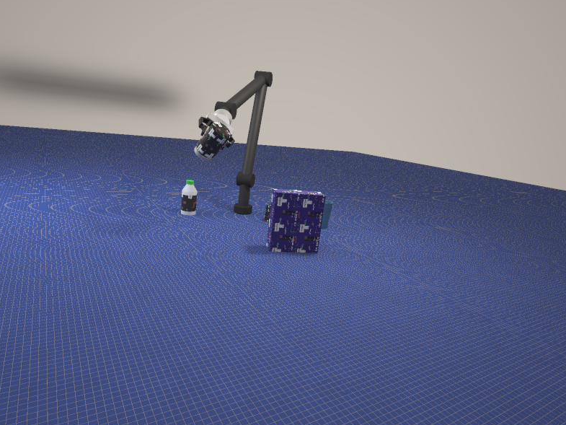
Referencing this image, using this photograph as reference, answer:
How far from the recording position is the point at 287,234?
120.5 centimetres

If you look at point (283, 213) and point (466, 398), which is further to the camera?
point (283, 213)

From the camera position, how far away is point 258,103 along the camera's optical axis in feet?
5.30

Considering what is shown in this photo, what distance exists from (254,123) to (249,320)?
1.03 m

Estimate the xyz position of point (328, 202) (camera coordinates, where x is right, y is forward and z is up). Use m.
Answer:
(0.189, 1.572, 0.042)

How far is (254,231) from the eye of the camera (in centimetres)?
140.7

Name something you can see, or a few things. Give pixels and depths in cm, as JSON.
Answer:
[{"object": "jar", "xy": [212, 141], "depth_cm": 119.0}, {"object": "box", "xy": [295, 221], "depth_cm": 119.9}, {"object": "bottle", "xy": [189, 198], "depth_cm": 150.4}]

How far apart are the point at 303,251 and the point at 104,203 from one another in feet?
2.87

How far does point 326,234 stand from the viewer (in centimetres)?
147.9

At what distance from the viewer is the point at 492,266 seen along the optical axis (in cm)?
131.5

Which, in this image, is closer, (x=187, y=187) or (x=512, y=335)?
(x=512, y=335)

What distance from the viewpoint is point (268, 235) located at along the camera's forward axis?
123.5 cm

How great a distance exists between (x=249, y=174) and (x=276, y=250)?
503 millimetres

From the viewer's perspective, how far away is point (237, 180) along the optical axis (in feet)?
5.28

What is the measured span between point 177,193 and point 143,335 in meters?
1.29

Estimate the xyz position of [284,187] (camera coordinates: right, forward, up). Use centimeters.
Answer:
(0.9, 244.0, 16.3)

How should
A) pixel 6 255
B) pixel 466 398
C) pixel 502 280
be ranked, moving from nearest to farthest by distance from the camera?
pixel 466 398 < pixel 6 255 < pixel 502 280

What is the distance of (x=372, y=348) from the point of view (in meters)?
0.73
